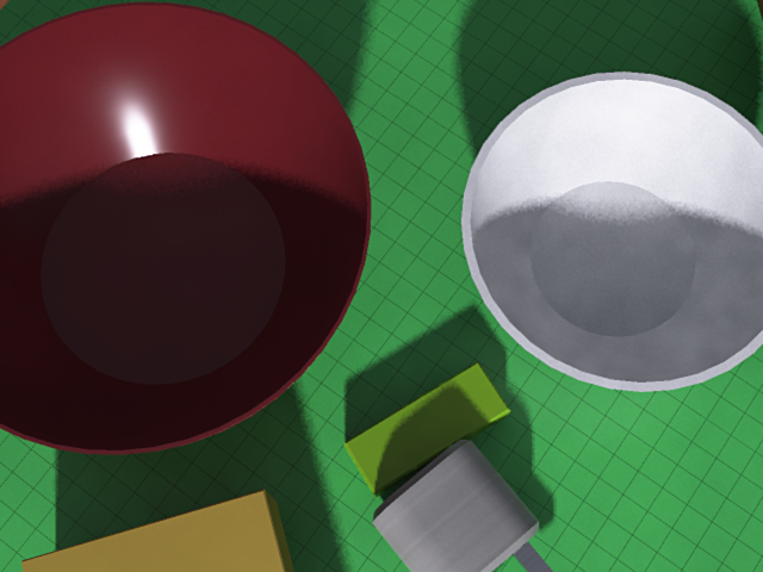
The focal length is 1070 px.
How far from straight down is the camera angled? approximately 18 deg
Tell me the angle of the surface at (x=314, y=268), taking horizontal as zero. approximately 51 deg
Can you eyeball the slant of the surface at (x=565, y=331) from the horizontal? approximately 40 deg
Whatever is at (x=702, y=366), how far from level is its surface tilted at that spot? approximately 67 deg
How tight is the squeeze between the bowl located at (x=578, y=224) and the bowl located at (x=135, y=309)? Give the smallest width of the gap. approximately 3.3 cm
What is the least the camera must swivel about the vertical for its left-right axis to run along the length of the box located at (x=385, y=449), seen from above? approximately 31 deg
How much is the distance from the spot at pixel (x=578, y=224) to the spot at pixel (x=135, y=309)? approximately 16.3 cm
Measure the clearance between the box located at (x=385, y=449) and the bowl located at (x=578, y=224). approximately 1.8 cm
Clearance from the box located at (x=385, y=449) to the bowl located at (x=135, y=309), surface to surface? approximately 3.3 cm
